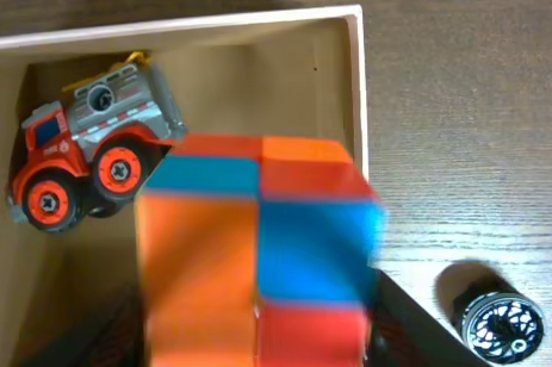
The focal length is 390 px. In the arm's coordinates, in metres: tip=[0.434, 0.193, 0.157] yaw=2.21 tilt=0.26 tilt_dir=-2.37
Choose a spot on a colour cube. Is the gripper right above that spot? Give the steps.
Colour cube: pixel (262, 213)
Spot straight below the gripper: (243, 293)
Error right in the image ≈ 0.004 m
Error up in the image ≈ 0.027 m
Image right, in the arm's axes = (cos(yaw), sin(yaw)) = (cos(2.21), sin(2.21)) = (-0.597, 0.803)
Image up, in the arm's axes = (-sin(yaw), cos(yaw)) = (-0.803, -0.597)
Move = error right · image right + error up · image up = 0.004 · (-0.597, 0.803) + 0.027 · (-0.803, -0.597) = (-0.024, -0.013) m
Target = tip + move = (0.434, 0.193) + (-0.024, -0.013) = (0.410, 0.180) m
Length of the move = √((-0.024)² + (-0.013)²) = 0.027 m
Lined up (within 0.02 m)? 0.027 ≥ 0.02, so no
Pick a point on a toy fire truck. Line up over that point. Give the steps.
Toy fire truck: pixel (98, 142)
Spot straight below the gripper: (243, 293)
Error right in the image ≈ -0.080 m
Error up in the image ≈ 0.021 m
Image right, in the arm's axes = (cos(yaw), sin(yaw)) = (cos(2.21), sin(2.21)) = (-0.597, 0.803)
Image up, in the arm's axes = (-sin(yaw), cos(yaw)) = (-0.803, -0.597)
Move = error right · image right + error up · image up = -0.080 · (-0.597, 0.803) + 0.021 · (-0.803, -0.597) = (0.031, -0.077) m
Target = tip + move = (0.434, 0.193) + (0.031, -0.077) = (0.465, 0.116) m
Length of the move = √(0.031² + (-0.077)²) = 0.083 m
Lined up before moving (within 0.02 m)? 0.083 ≥ 0.02, so no
